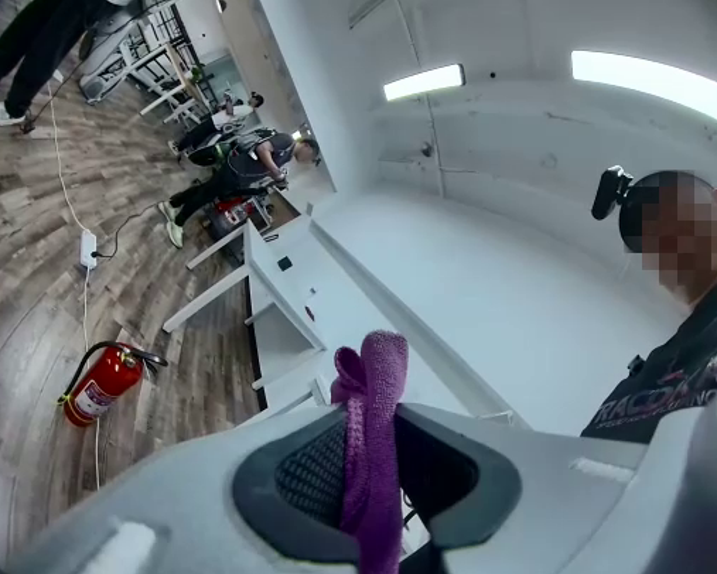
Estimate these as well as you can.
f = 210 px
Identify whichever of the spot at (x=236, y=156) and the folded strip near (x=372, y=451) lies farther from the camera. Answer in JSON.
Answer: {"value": "spot at (x=236, y=156)"}
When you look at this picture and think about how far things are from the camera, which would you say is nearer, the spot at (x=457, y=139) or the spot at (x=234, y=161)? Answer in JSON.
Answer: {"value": "spot at (x=234, y=161)"}
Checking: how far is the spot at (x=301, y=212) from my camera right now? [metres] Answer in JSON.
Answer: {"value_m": 4.02}
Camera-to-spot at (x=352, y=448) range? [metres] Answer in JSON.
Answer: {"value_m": 0.09}
